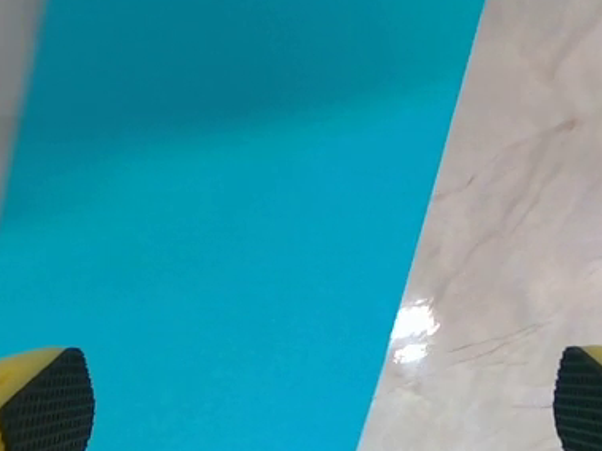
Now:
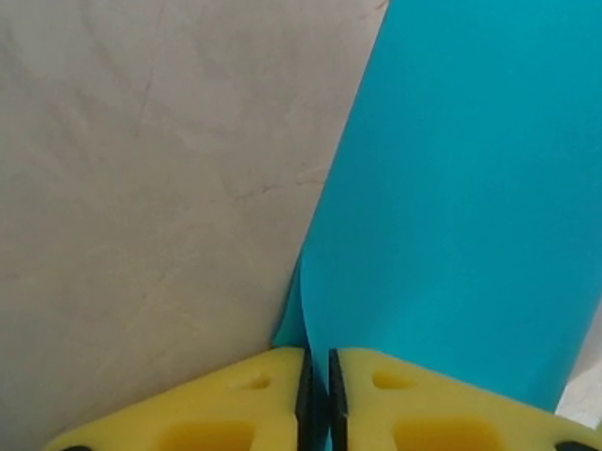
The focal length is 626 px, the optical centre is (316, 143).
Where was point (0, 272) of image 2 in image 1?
out of view
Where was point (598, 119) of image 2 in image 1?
[333, 55]
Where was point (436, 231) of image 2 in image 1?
[144, 145]
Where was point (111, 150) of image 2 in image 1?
out of view
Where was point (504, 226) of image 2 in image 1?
[235, 146]
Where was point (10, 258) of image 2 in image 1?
out of view
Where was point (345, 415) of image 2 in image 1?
on the gripper
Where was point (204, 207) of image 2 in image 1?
out of view
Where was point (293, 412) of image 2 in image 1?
on the gripper
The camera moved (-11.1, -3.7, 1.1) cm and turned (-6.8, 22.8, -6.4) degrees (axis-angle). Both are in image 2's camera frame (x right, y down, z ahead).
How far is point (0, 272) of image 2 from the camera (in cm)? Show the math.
In image 1: out of view, so can't triangulate
Estimated depth ≈ 6.1 cm
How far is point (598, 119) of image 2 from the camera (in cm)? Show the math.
In image 1: (333, 55)
Lens distortion: small
Corrected for the turn = (333, 55) rotated by (6.8, -22.8, 6.4) degrees = (86, -45)
Shift in x = 86 − 598 = -512 px
Pixels from centre = 86 − 316 = -230 px
Depth = (focal length × move right − pixels from centre × move ahead) ÷ shift = (626 × (-11.1) − (-230) × 1.1) ÷ (-512) = (-6948.6 − (-253)) ÷ (-512) = -6695.6 ÷ (-512) = 13.1 cm
